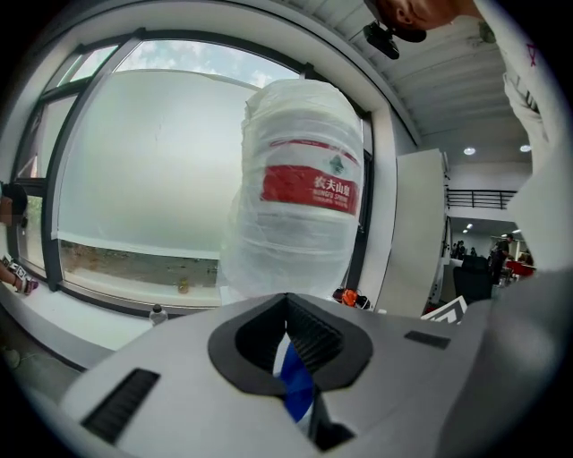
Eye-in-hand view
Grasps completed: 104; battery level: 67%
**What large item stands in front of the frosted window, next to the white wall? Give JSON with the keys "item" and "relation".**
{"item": "large plastic-wrapped water bottle", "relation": "in front of the window"}

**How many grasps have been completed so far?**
104 grasps

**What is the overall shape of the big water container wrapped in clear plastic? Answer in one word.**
Cylindrical

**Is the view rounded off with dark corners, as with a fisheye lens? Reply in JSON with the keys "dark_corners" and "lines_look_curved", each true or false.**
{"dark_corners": true, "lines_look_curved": true}

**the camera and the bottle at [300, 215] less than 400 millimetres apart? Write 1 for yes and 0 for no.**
1

